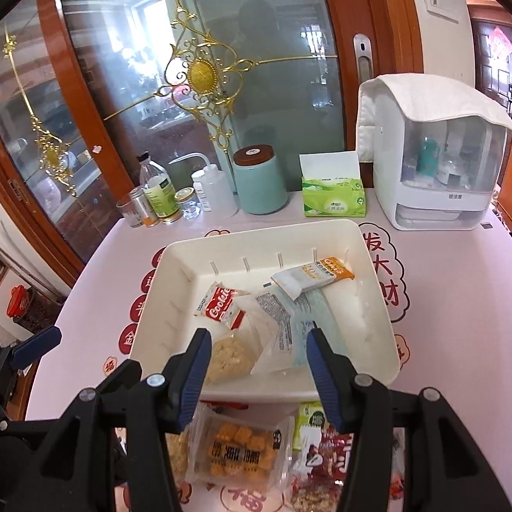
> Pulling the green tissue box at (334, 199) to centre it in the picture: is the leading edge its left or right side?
Left.
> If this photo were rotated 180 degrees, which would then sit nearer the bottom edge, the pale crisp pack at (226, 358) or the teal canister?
The teal canister.
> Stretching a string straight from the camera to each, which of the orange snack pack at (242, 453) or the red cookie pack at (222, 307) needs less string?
The orange snack pack.
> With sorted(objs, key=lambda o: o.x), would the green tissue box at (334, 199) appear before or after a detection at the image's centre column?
After.
